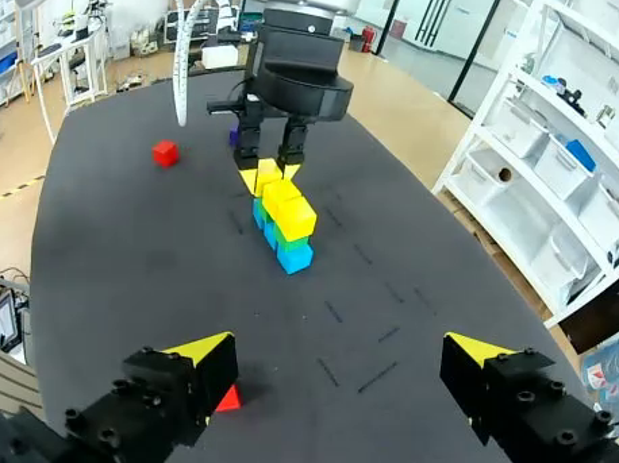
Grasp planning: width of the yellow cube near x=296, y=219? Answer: I'd say 0.037 m.
